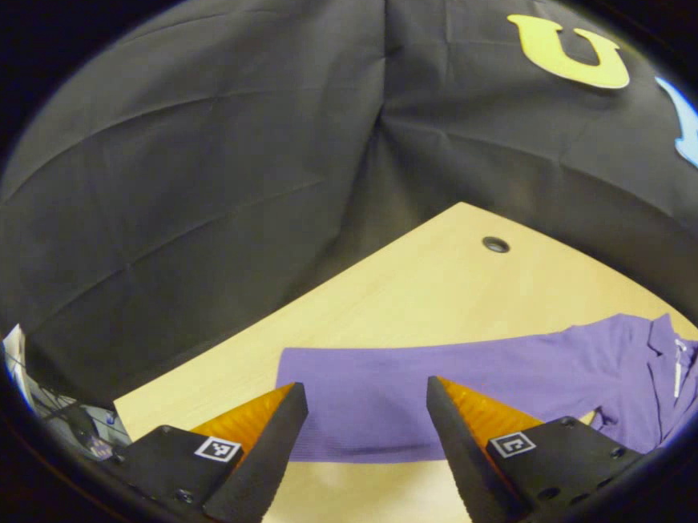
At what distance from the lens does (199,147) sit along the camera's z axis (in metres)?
0.512

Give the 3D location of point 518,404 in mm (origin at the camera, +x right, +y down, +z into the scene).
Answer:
(155, 151, 160)

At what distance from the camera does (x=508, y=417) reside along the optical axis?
0.077m

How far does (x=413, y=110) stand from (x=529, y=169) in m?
0.434

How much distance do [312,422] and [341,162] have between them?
0.844m

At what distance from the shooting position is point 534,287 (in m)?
0.305

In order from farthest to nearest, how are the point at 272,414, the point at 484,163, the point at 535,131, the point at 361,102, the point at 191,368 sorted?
the point at 361,102 > the point at 484,163 > the point at 535,131 > the point at 191,368 > the point at 272,414

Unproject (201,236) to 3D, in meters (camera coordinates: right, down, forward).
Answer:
(-0.410, -0.079, 0.618)

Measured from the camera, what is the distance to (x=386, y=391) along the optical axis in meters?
0.196

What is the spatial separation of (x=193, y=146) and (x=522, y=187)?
0.857 m

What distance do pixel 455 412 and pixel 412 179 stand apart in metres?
0.839

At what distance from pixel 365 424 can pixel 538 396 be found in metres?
0.173

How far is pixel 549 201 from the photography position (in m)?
0.466

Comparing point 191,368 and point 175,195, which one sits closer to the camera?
point 191,368

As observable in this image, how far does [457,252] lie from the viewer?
389 mm

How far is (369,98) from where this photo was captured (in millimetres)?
742

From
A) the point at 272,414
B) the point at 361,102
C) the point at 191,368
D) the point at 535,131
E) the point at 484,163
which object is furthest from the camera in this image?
the point at 361,102

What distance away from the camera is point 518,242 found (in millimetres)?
424

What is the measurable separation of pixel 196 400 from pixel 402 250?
1.199ft

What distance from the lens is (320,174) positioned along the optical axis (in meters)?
0.785

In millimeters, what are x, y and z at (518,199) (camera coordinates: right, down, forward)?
(442, -190, 540)

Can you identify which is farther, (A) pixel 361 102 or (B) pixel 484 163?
(A) pixel 361 102

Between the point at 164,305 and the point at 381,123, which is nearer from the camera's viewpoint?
the point at 164,305
